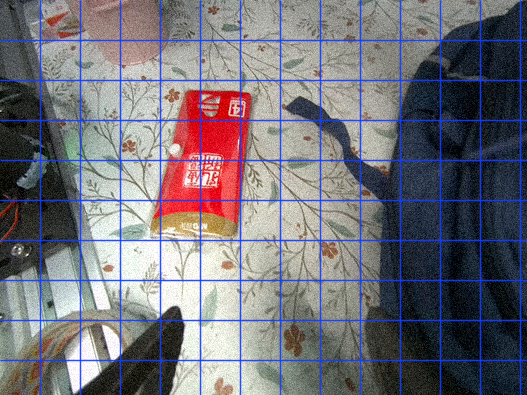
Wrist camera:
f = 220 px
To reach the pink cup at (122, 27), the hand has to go left.
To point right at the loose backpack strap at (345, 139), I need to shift 71 millimeters to the right and 28 millimeters up.
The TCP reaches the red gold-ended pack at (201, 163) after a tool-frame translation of 83 millimeters to the left, 12 millimeters up and 155 millimeters forward.
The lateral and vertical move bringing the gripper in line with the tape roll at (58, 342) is 167 millimeters to the left and 79 millimeters down.
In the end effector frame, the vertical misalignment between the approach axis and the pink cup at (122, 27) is 135 millimeters up.
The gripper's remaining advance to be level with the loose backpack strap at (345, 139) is 184 millimeters.
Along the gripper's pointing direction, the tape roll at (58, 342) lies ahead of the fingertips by 38 millimeters.
